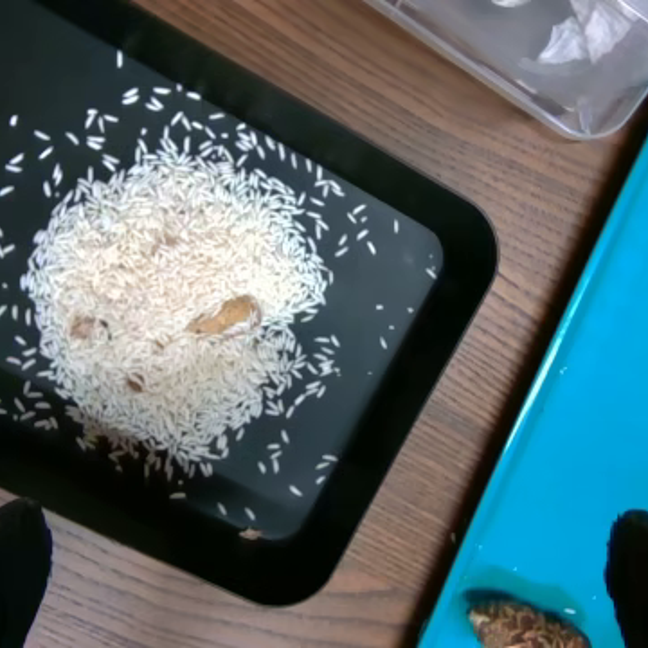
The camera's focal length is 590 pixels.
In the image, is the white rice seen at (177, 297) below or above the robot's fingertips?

In the image, the white rice seen at (177, 297) is above the robot's fingertips.

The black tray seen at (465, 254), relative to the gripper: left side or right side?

Should be right.

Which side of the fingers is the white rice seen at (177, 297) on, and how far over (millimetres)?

Close to 65 millimetres left.

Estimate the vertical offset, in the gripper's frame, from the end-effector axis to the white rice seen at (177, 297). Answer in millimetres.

Move the gripper 27 millimetres down.

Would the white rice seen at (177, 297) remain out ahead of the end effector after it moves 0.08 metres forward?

yep

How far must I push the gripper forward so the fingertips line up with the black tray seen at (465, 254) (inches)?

Roughly 6.8 inches ahead of the tips.

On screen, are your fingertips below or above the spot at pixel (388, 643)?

In the image, the fingertips are above the spot at pixel (388, 643).

